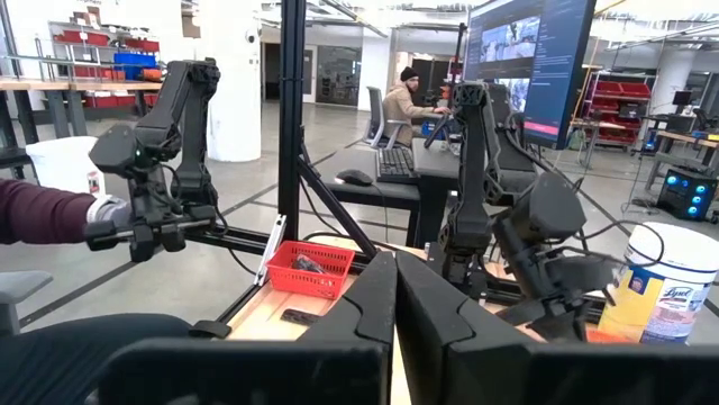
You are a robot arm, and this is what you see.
### Find the distance between the point at x=479, y=251 and the camera.
A: 38.3 cm
B: 69.3 cm
B

### distance camera the point at x=393, y=172
A: 121.4 cm
B: 81.7 cm
A

### Less than 20 cm from the camera: is that where the point at x=364, y=279 is?
A: No
B: Yes
B

### Not the pixel distance, the real one: how far is the point at x=340, y=240 from the point at x=364, y=279?
A: 81.3 cm
B: 51.0 cm
C: 32.0 cm
A

### The point at x=344, y=102: how much farther than the point at x=375, y=266?
A: 849.2 cm
B: 1284.6 cm
C: 561.4 cm
D: 371.1 cm
C

### I need to know which of the point at x=340, y=240 and the point at x=349, y=105 is farther from the camera.
A: the point at x=340, y=240
B: the point at x=349, y=105
B

### Quick check: how far is the point at x=479, y=251 from the point at x=344, y=102?
A: 530.3 cm
B: 360.8 cm
A

### Say how far the point at x=375, y=266 is from the point at x=349, y=105.
A: 323.8 cm
B: 582.5 cm
C: 180.0 cm
B

